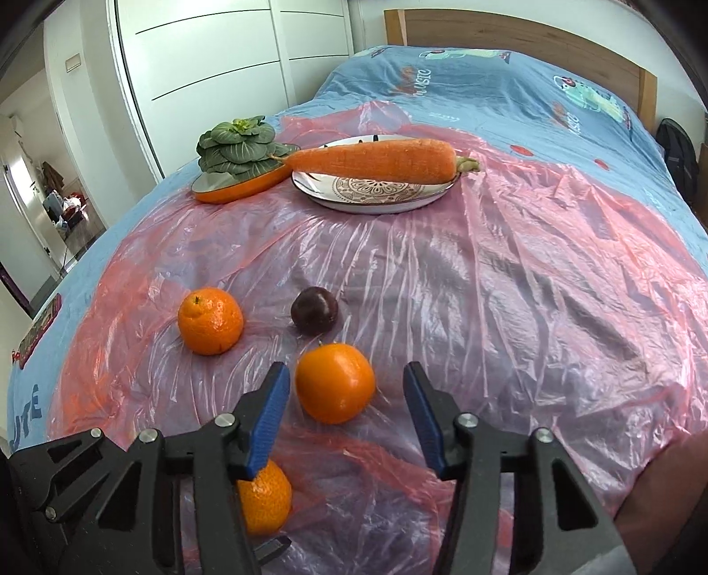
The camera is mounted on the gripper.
Which one is more distant from the lens: the dark plum or the smooth orange? dark plum
Which one is more distant from the lens: the blue printed bedcover or the large carrot? blue printed bedcover
Which one is more distant from the lens: the patterned plate or the leafy green vegetable? leafy green vegetable
How far from the orange dish at pixel (239, 188) is the leafy green vegetable at pixel (236, 146)? Use cm. 6.9
In three-dimensional space, how far apart are the dark plum at pixel (314, 309) and the large carrot at pixel (376, 161)? Use cm. 17.6
How far does the camera sit from the orange dish? Use cm. 29.5
